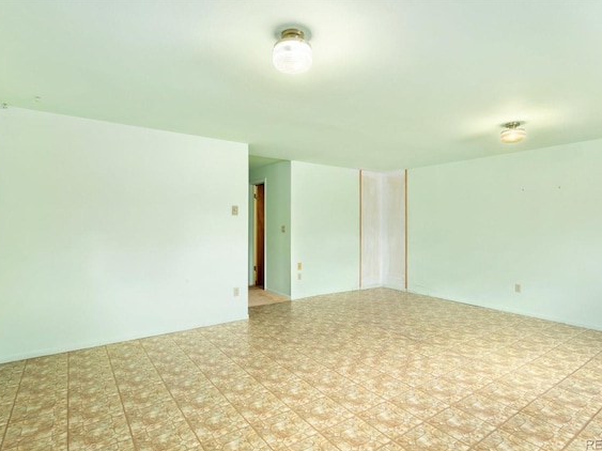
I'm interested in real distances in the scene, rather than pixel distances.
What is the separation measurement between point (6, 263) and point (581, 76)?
4.98m

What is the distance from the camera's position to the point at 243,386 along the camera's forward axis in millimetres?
2534

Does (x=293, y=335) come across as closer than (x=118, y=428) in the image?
No

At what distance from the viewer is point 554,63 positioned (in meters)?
1.99

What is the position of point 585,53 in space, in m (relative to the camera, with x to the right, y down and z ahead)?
(1.75, -1.05, 1.87)

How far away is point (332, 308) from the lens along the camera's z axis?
15.9 ft

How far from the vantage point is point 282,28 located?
171cm

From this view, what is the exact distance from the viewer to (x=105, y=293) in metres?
3.45

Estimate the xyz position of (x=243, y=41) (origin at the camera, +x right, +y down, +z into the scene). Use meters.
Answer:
(-0.33, -1.07, 1.84)

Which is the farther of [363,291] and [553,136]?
[363,291]

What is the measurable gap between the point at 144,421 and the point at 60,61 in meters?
2.44

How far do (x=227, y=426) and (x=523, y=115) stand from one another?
364cm

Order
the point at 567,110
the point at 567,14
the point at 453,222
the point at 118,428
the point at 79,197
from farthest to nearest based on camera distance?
the point at 453,222, the point at 79,197, the point at 567,110, the point at 118,428, the point at 567,14

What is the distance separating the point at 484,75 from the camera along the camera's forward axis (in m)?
2.17

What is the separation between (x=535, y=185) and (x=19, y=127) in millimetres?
6110

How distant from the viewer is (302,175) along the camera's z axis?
18.1 ft

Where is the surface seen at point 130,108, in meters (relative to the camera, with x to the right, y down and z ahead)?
(-1.58, -1.09, 2.99)

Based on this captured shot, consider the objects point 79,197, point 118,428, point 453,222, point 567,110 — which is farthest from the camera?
point 453,222

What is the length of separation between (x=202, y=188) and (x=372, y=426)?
318cm

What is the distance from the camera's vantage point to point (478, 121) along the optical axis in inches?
124

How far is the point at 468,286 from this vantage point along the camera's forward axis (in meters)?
5.10

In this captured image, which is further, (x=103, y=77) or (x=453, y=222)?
(x=453, y=222)

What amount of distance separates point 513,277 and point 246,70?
464cm
